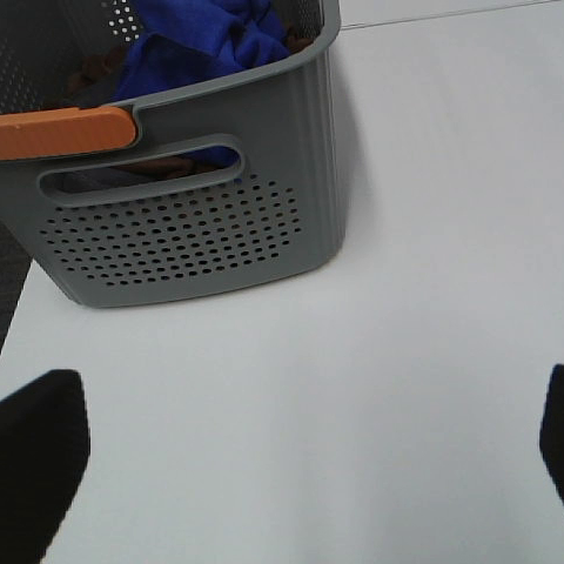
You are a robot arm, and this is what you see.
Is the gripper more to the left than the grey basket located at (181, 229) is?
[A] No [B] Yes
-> [A] No
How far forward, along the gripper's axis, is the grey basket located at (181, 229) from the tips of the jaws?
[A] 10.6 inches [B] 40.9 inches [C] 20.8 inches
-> [A] 10.6 inches
